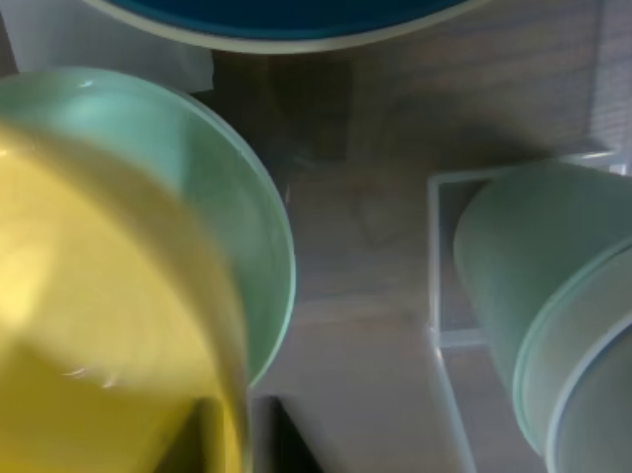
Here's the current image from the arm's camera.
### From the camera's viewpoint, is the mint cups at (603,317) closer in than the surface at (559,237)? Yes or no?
yes

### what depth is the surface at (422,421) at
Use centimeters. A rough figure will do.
The surface at (422,421) sits about 26 centimeters away.

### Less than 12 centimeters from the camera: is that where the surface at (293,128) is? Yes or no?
no

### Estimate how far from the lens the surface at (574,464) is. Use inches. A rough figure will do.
Its depth is about 5 inches.

